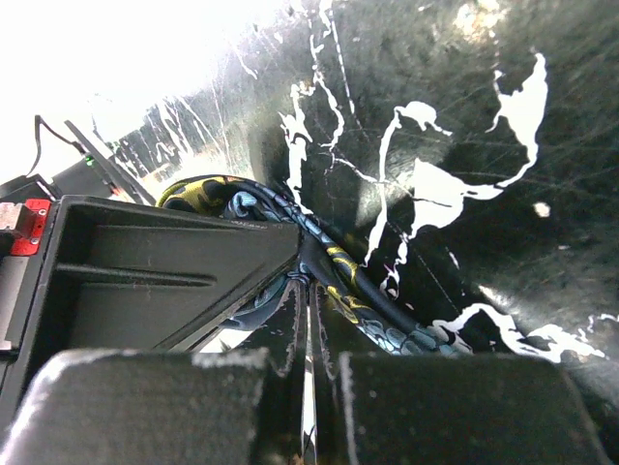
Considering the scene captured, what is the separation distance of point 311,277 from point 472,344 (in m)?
0.06

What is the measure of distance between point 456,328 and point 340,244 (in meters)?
0.05

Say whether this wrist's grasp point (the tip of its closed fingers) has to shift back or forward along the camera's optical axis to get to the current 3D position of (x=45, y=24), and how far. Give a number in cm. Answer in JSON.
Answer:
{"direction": "forward", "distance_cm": 12.4}

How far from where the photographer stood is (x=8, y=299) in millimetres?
112

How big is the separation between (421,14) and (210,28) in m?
0.07

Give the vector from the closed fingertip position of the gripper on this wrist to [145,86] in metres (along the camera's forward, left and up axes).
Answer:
(0.041, 0.083, 0.095)

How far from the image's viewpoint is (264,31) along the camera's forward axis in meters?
0.09

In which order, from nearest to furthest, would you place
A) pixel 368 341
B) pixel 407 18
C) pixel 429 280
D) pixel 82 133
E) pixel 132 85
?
pixel 407 18
pixel 368 341
pixel 429 280
pixel 132 85
pixel 82 133

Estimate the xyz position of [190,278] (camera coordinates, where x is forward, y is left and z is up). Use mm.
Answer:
(129, 42, -14)

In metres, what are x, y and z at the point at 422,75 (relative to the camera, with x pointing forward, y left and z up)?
(0.068, -0.020, 0.029)

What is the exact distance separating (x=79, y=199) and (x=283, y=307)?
0.08 meters

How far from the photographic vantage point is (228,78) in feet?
0.40

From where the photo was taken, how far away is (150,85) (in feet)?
0.60

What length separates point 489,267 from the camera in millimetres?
86

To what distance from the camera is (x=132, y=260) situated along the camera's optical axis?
130mm

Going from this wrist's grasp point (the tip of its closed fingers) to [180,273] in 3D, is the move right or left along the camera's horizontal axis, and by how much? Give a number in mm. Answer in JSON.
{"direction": "left", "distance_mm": 44}

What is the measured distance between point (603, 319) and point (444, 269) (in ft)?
0.12

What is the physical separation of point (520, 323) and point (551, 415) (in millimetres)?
66

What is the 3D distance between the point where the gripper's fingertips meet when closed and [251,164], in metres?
0.05

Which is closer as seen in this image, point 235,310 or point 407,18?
point 407,18

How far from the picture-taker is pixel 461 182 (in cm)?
7.7

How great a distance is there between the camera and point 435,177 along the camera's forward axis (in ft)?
0.27

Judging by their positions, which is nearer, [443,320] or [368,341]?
[368,341]

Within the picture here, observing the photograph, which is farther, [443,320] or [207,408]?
[443,320]

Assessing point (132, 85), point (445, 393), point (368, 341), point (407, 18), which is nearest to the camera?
point (445, 393)

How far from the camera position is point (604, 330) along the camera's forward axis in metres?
0.07

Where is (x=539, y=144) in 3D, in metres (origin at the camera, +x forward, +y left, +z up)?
(0.060, -0.036, 0.015)
